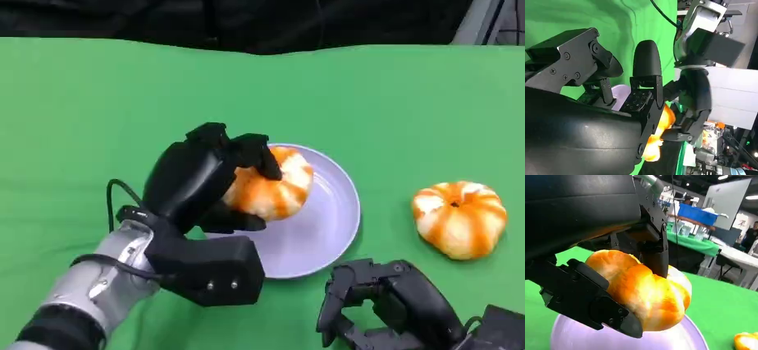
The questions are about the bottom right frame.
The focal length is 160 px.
In camera coordinates, the plate at column 583, row 342 has a depth of 0.178 m.
Judging by eye, point column 624, row 207 is 0.079 m from the camera.
Of point column 573, row 249 and point column 750, row 216, the camera is farther from point column 750, row 216.
Measured point to point, point column 624, row 207 and the plate at column 583, row 342 are 0.168 m apart.
Point column 725, row 337 sits 0.270 m from the camera.
